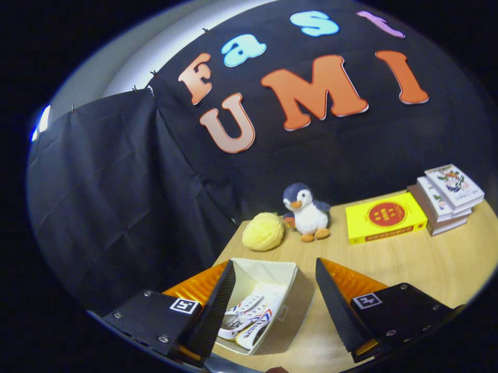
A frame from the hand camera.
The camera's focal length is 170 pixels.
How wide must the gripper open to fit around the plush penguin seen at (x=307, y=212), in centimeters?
Approximately 12.4 cm.

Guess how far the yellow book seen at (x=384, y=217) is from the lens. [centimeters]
Approximately 44.5 cm.

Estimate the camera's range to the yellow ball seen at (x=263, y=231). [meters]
Approximately 0.574 m.

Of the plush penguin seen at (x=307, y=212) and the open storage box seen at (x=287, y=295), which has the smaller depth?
The open storage box.

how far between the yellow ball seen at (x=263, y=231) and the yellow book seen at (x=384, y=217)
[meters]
Approximately 0.408 m.

